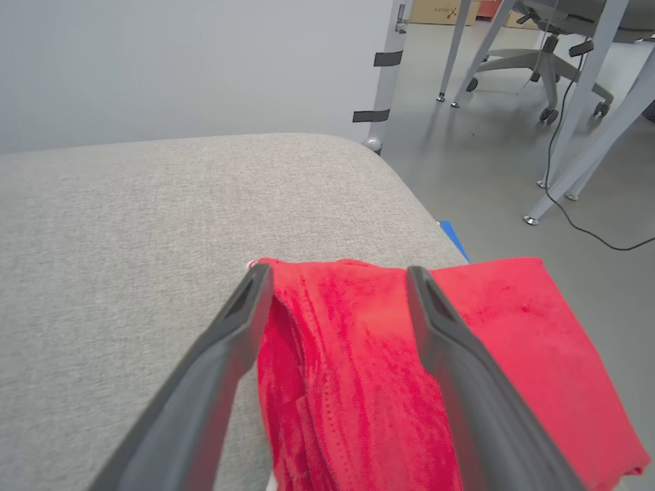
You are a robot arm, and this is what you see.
Q: Find a grey floor and give the pixel. Don't guess: give null if it isn't shown.
A: 471,170
Q: Which would the camera see as farther away: the plain grey wall located at 129,68 or the point at 621,212? Tell me briefly. Don't guess: give null if it isn't shown.
A: I'd go with the point at 621,212.
